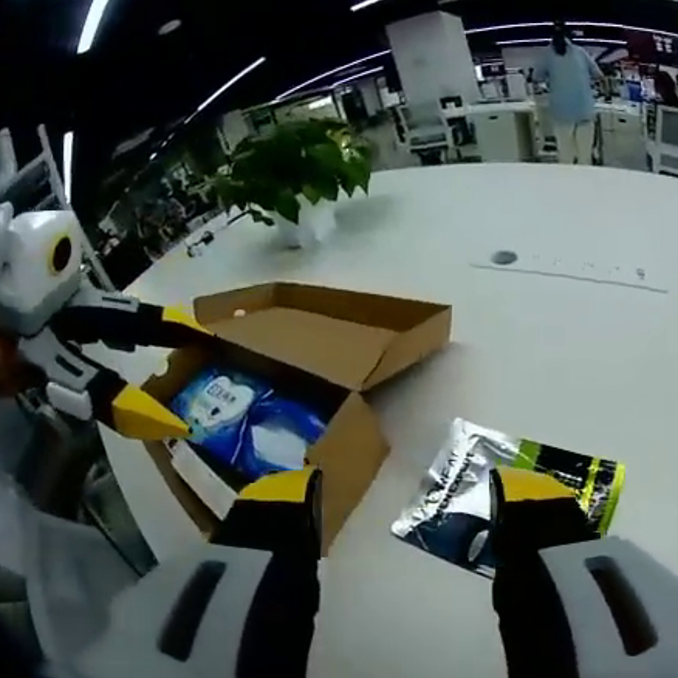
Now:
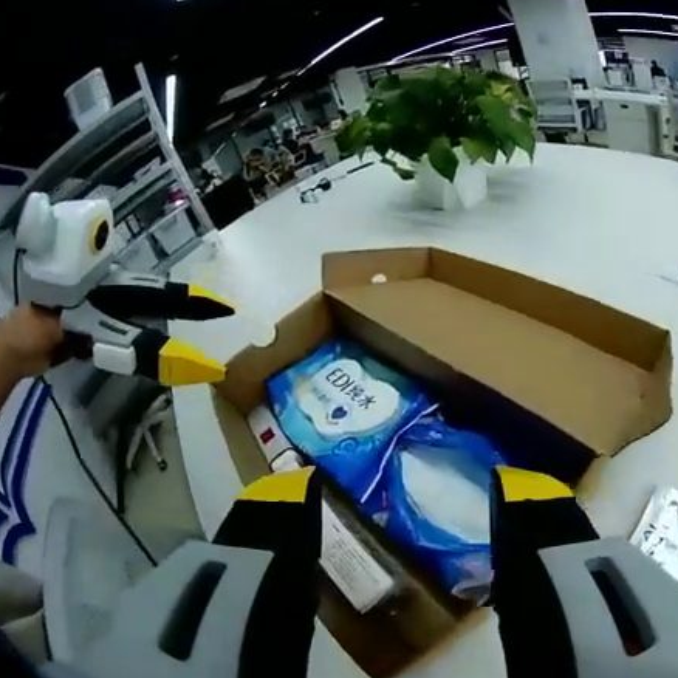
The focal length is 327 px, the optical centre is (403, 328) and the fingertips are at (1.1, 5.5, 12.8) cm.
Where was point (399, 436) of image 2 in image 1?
[249, 416]
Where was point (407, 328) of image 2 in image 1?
[254, 343]
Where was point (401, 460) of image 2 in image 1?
[252, 431]
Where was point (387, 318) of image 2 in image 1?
[241, 339]
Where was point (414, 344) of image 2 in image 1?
[258, 353]
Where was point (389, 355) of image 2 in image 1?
[245, 366]
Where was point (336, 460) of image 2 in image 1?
[214, 441]
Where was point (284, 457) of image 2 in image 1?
[183, 452]
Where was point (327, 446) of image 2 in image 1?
[208, 434]
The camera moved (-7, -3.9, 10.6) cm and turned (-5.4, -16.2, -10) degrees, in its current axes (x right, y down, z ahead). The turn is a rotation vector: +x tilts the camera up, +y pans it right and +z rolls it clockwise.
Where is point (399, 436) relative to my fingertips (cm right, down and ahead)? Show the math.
In image 1: (249, 416)
Lens distortion: noticeable, but triangulation still works here
Corrected for the turn = (249, 416) rotated by (5.4, 16.2, 10) degrees = (344, 360)
Parallax in y = 360 - 436 = -76 px
Pixels from centre = 360 - 328 = 32 px
Depth = (focal length * move down - pixels from centre * move ahead) / parallax = (327 * (-3.9) - 32 * 10.6) / (-76) = (-1275.3 - 339.2) / (-76) = -1614.5 / (-76) = 21.2 cm
Right of the camera ≈ -0.3 cm
Down from the camera ≈ 7.3 cm
Offset = (right, down, depth) - fingertips = (-0.3, 7.3, 21.2) - (1.1, 5.5, 12.8) = (-1.4, 1.8, 8.4) cm
Is that point where the fingertips would close? no
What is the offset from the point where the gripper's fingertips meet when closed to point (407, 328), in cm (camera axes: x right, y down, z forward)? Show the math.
In image 1: (254, 343)
Lens distortion: too large to triangulate
Estimated depth ≈ 25.1 cm
Right of the camera = (x - centre x) * depth / focal length = (407 - 403) * 25.1 / 327 = 0.3 cm
Down from the camera = (y - centre y) * depth / focal length = (328 - 328) * 25.1 / 327 = 0.0 cm
Offset = (right, down, depth) - fingertips = (0.3, 0.0, 25.1) - (1.1, 5.5, 12.8) = (-0.8, -5.5, 12.3) cm
Is that point where the fingertips would close? no
